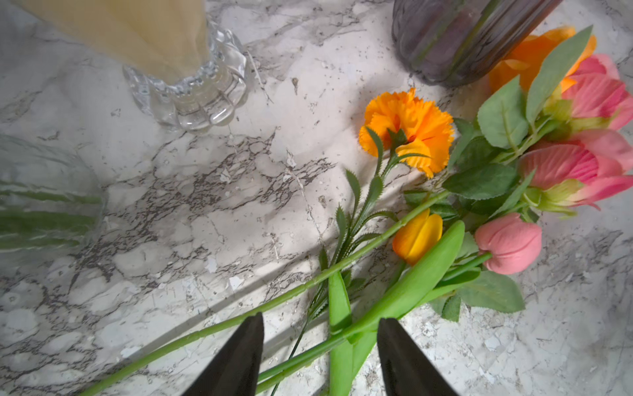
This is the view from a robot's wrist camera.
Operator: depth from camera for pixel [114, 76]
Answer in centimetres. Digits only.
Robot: 17.3
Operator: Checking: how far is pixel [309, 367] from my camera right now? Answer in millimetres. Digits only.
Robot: 183
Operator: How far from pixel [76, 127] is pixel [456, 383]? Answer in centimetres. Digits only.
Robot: 37.2
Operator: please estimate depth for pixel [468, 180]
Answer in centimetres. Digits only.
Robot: 17.5
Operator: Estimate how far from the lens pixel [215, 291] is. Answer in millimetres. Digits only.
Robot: 176
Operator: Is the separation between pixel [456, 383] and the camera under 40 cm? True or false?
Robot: True
